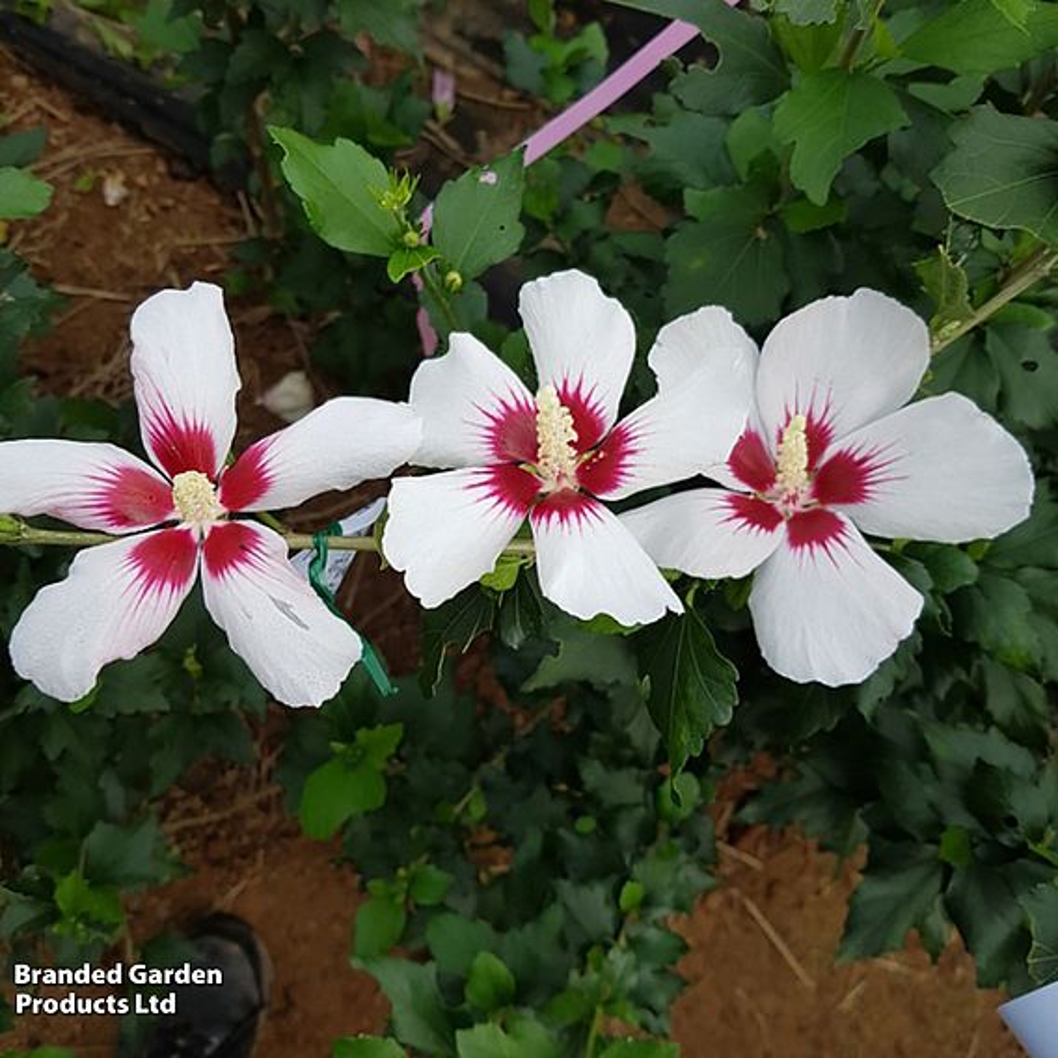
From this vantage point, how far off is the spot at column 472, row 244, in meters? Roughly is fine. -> 0.51 meters
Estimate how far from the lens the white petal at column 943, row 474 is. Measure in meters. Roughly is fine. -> 0.48 meters
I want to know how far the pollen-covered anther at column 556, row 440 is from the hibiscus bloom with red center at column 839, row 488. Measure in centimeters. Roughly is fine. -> 9 centimeters
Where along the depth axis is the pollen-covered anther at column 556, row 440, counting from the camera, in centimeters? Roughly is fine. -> 46 centimeters
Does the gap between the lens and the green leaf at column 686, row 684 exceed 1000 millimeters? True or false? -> false
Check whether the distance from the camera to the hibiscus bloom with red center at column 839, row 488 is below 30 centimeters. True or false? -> false
